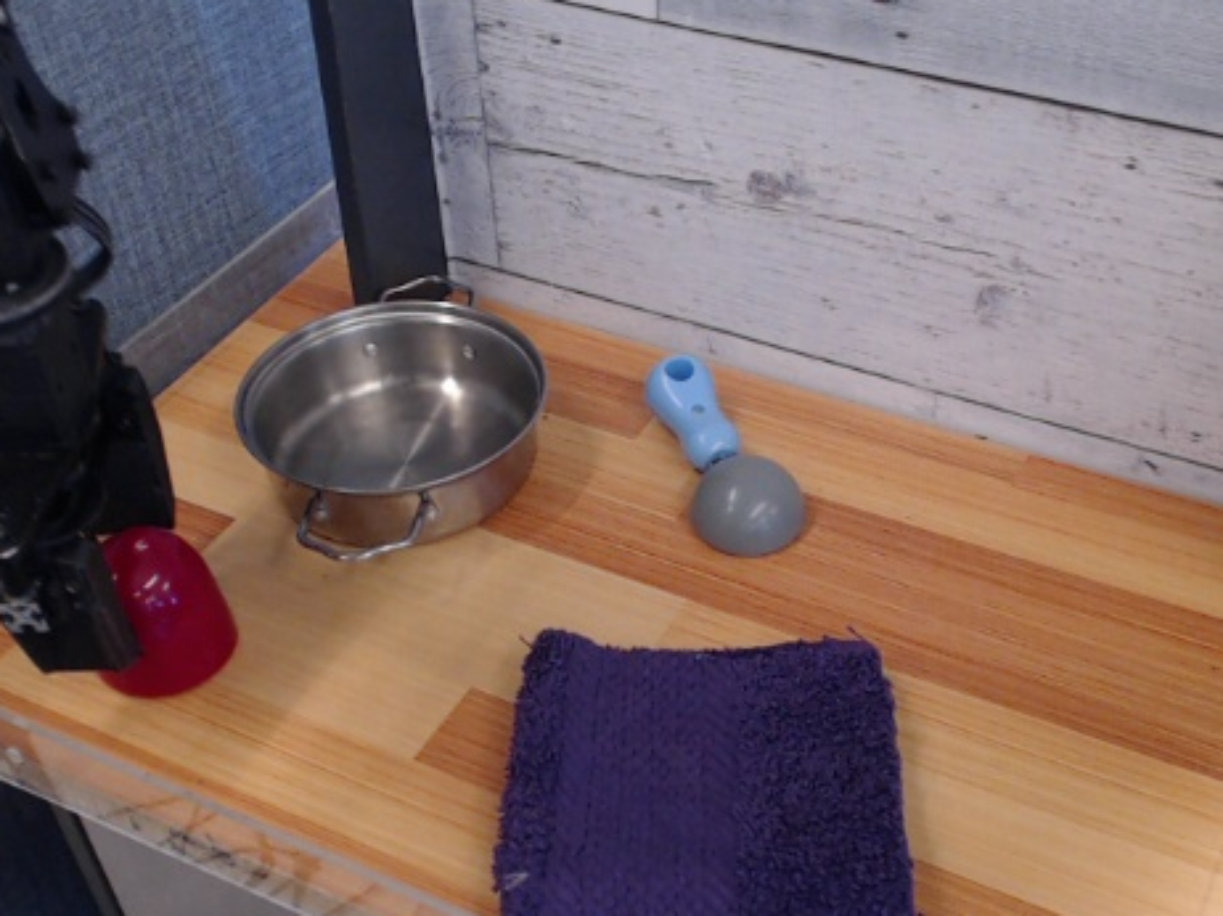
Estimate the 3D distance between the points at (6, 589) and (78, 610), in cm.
1.9
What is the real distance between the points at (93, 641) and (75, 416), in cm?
6.4
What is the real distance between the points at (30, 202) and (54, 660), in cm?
13.0
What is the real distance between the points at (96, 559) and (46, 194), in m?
0.10
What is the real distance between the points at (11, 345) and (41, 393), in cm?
1.5
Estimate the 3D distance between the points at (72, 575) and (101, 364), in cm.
7.6
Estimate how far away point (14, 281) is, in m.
0.38
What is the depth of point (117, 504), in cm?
48.0
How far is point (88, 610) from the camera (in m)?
0.42
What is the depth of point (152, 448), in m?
0.47
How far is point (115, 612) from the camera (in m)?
0.43
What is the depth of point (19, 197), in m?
0.37
